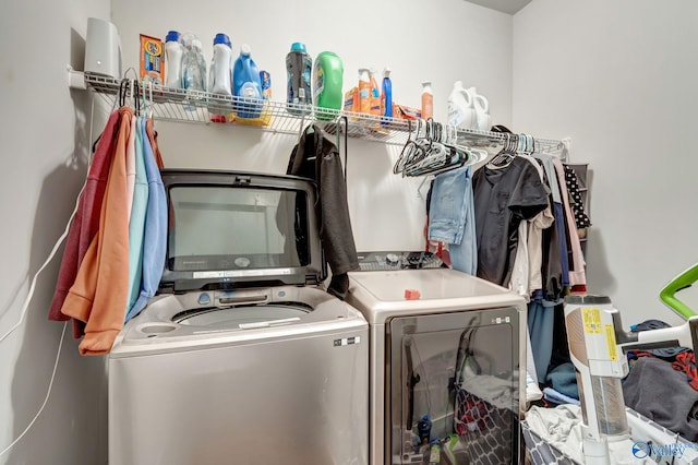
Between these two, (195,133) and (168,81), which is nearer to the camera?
(168,81)

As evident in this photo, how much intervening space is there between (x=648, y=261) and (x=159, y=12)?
270cm

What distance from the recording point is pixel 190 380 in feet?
2.64

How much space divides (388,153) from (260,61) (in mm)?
882

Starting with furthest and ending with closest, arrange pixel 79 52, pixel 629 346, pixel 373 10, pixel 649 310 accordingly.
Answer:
pixel 373 10 > pixel 649 310 > pixel 79 52 > pixel 629 346

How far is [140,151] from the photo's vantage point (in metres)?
0.96

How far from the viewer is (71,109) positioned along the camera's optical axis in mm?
1042

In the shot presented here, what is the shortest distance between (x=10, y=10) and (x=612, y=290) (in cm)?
260

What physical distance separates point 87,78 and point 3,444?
3.60 ft

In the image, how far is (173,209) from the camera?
111 centimetres

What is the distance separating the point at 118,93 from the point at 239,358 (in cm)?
110

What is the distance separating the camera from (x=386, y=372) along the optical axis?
106 centimetres

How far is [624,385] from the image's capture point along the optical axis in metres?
1.30

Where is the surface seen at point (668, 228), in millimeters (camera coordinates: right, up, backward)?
(1524, 18, -1453)

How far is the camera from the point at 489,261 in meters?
1.61

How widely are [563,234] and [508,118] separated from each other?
1149 millimetres

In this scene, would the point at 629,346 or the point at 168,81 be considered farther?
the point at 168,81

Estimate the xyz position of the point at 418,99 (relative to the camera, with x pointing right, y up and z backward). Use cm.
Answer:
(45, 87, -199)

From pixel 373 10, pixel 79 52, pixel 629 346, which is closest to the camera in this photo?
pixel 629 346

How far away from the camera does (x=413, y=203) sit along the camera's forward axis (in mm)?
1964

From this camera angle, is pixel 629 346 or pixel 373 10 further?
pixel 373 10

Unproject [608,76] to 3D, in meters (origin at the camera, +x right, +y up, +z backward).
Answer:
(1.44, 0.87, -1.69)

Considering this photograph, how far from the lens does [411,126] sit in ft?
5.13
